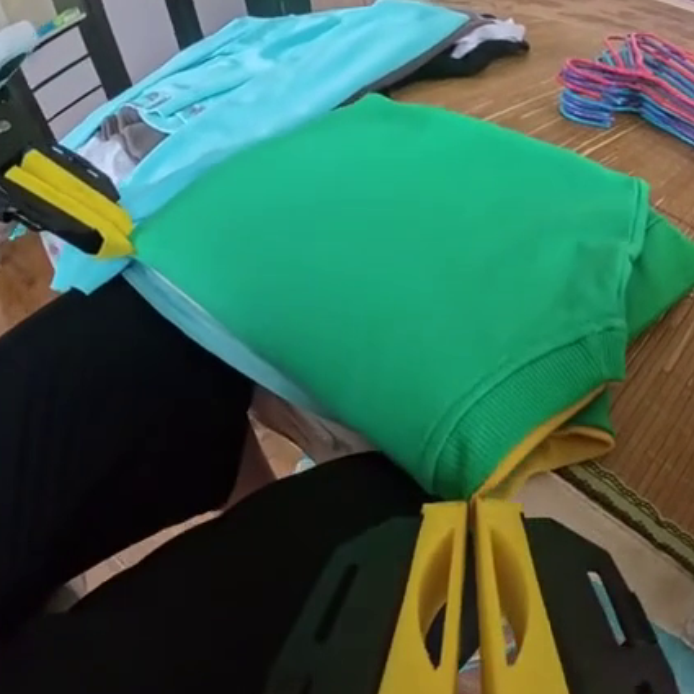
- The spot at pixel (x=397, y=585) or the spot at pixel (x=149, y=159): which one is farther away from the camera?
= spot at pixel (x=149, y=159)
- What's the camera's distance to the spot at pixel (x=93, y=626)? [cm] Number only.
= 18.0
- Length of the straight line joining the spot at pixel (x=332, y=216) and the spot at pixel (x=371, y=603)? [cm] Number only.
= 26.1
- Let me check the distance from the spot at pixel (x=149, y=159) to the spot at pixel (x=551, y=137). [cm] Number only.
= 39.3
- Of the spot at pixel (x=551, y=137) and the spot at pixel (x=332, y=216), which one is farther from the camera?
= spot at pixel (x=551, y=137)
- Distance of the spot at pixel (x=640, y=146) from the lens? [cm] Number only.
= 40.7
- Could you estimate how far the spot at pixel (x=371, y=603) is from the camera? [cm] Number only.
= 7.7
